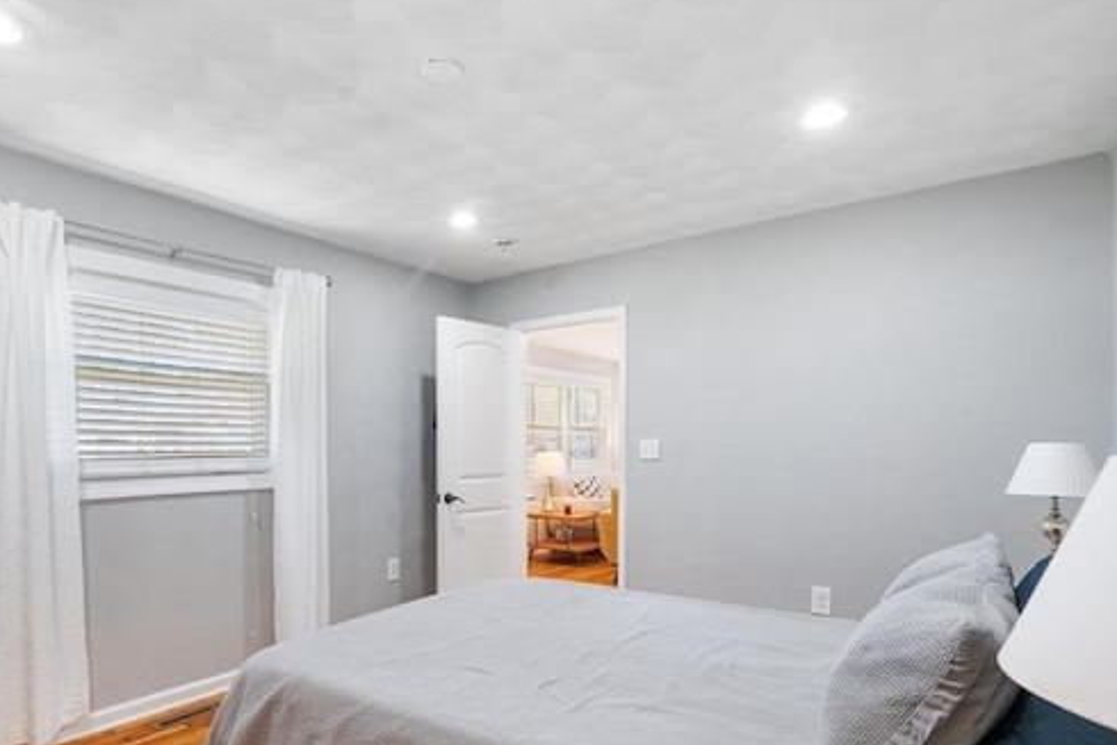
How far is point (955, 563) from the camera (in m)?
1.63
